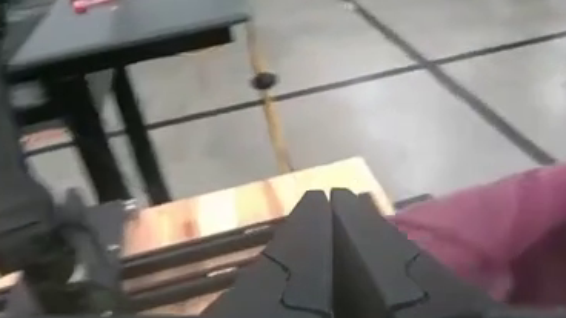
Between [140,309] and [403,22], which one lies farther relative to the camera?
[403,22]

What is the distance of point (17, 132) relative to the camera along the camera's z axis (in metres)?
0.503

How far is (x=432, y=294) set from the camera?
0.210 ft

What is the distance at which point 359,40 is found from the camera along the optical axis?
3.300m

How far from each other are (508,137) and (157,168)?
150.0 cm

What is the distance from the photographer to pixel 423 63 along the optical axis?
288.2cm

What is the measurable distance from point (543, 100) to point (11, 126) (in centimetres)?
242.8

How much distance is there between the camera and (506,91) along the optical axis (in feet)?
8.155

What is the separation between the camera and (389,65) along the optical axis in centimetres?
293.1

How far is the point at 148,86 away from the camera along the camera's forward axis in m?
3.211

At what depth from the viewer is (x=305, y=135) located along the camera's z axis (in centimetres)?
243.0

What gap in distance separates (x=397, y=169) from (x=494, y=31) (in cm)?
155.3

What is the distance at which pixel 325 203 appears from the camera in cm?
9.7

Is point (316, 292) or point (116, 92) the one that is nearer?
point (316, 292)

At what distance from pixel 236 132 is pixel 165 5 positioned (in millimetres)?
1503

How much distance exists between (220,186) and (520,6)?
251.6 centimetres

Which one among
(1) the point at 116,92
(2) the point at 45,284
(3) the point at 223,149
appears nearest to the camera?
(2) the point at 45,284

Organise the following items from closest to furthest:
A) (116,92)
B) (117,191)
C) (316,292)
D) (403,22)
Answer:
1. (316,292)
2. (117,191)
3. (116,92)
4. (403,22)

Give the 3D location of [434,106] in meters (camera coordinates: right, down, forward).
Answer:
(0.752, -0.263, 2.466)

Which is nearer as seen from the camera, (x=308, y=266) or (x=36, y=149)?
(x=308, y=266)

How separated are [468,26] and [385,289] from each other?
348.2cm

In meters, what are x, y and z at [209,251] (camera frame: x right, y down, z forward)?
(-0.087, 0.109, 0.600)

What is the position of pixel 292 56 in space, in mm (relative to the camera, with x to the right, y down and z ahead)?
(64, -682, 3246)
